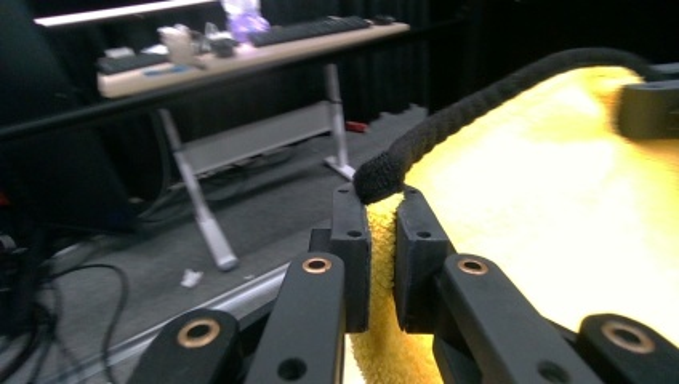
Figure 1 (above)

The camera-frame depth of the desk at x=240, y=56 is 105 centimetres.
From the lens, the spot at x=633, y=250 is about 12 centimetres away.
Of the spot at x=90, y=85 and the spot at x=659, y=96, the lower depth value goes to the spot at x=659, y=96.
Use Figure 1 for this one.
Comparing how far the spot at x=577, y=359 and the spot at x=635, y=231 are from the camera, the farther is the spot at x=635, y=231.
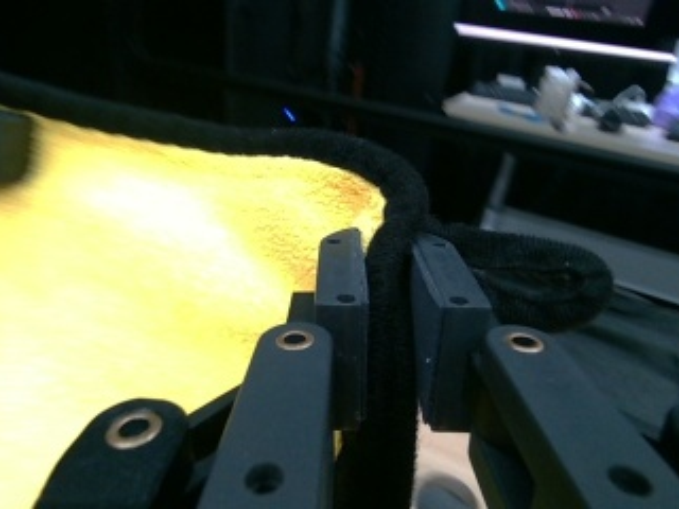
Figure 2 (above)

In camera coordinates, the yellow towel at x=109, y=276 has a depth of 14 centimetres.
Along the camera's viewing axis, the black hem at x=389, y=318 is 9 centimetres out.
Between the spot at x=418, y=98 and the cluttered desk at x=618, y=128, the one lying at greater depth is the spot at x=418, y=98.
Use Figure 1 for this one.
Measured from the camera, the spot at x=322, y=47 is 102 centimetres away.
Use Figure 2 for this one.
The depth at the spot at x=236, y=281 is 13 centimetres.
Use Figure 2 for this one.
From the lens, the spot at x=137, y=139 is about 16 centimetres away.
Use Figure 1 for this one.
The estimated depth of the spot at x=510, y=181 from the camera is 13 centimetres.
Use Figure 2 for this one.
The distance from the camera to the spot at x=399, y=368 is 9 centimetres.
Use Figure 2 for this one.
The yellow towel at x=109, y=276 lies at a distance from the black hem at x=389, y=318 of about 10 centimetres.
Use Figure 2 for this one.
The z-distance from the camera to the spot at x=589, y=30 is 121 centimetres.
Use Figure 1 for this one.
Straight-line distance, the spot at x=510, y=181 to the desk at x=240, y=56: 107 centimetres.
